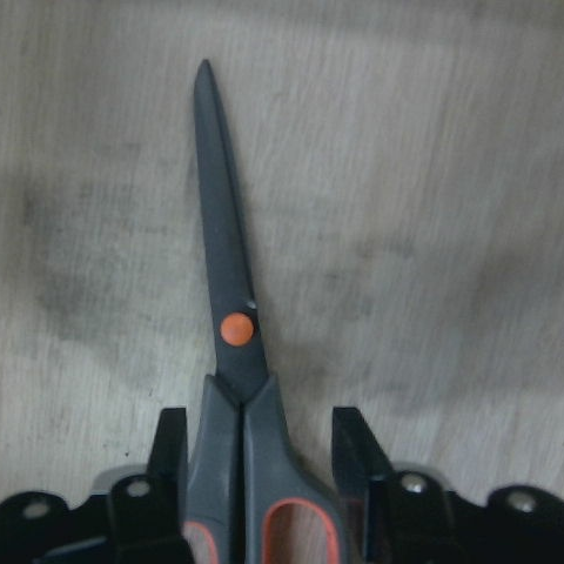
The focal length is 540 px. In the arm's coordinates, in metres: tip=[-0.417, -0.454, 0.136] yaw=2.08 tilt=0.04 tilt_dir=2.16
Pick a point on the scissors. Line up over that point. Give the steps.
Scissors: at (246, 475)
Spot straight below the gripper: (259, 478)
Error right in the image ≈ -0.004 m
Error up in the image ≈ 0.002 m
Image right, in the arm's axes = (cos(yaw), sin(yaw)) = (cos(2.08), sin(2.08)) = (-0.487, 0.873)
Image up, in the arm's axes = (-sin(yaw), cos(yaw)) = (-0.873, -0.487)
Move = error right * image right + error up * image up = -0.004 * (-0.487, 0.873) + 0.002 * (-0.873, -0.487) = (0.000, -0.004) m
Target = tip + move = (-0.417, -0.454) + (0.000, -0.004) = (-0.417, -0.458) m
Distance to move = sqrt(0.000^2 + (-0.004)^2) = 0.004 m
Already lined up (within 0.02 m)? 0.004 < 0.02, so yes
